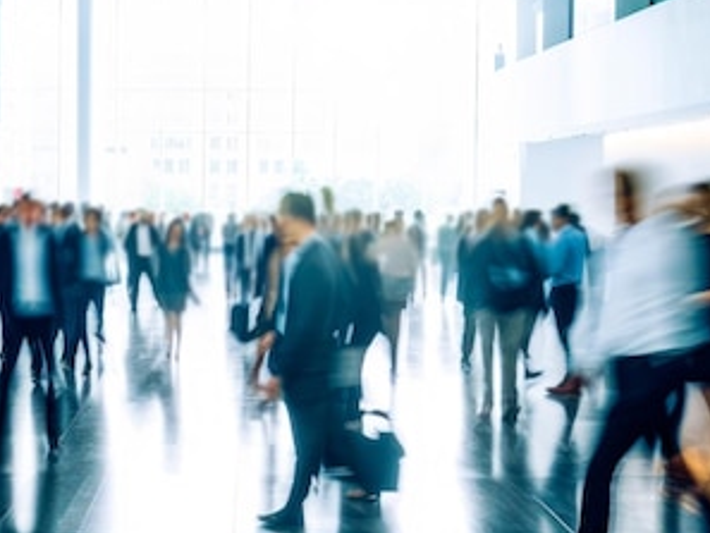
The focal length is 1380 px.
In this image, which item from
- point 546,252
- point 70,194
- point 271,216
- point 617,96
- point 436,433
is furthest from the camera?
point 70,194

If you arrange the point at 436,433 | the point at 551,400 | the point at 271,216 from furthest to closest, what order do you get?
the point at 271,216 → the point at 551,400 → the point at 436,433

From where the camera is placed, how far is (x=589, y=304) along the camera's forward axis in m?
7.56

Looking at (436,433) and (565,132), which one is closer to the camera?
(436,433)

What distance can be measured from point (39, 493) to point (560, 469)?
11.3ft

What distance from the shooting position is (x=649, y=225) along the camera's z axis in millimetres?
6249

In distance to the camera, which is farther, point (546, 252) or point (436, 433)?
point (546, 252)

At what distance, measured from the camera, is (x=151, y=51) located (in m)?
40.0

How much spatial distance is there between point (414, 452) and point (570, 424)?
5.78ft

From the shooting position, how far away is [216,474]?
29.1ft

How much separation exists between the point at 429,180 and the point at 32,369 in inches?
1084

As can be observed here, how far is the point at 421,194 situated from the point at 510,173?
698 cm

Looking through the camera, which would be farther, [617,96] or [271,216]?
[617,96]

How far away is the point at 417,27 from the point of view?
3891 centimetres

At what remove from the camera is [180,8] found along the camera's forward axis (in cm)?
3961

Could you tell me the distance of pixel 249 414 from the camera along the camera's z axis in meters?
11.6

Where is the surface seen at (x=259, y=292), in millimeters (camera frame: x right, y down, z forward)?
(-1255, 344, 18033)

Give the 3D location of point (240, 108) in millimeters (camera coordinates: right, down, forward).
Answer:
(-3374, -4629, 40462)

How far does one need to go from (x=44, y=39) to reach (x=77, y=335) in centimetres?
2390

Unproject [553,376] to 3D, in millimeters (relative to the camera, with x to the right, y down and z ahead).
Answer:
(2085, 1163, 14715)

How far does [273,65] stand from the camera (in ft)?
132

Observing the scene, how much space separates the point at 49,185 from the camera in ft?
117

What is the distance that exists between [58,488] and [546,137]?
21.6 metres
